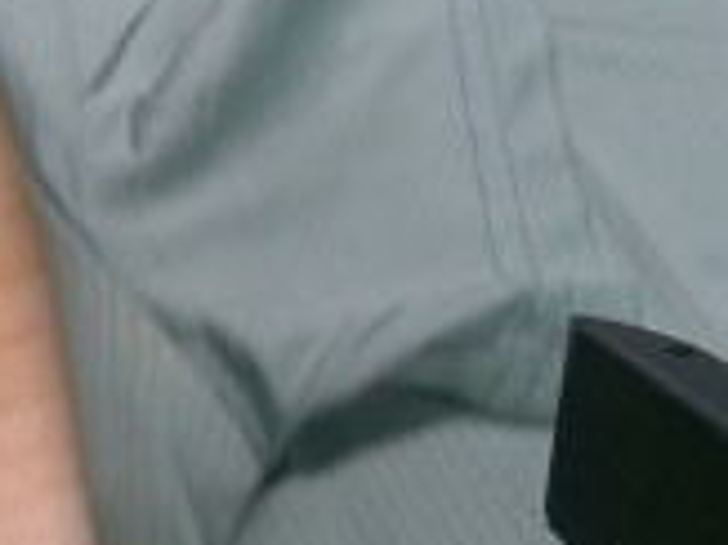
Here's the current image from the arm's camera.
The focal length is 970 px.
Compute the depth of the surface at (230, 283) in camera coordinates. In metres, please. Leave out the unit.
0.161
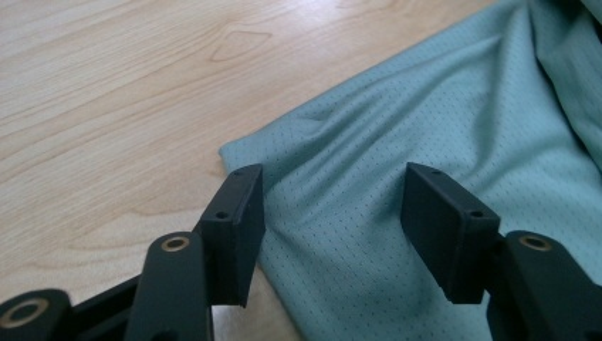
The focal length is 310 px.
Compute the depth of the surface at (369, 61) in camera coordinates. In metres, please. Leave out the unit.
0.141
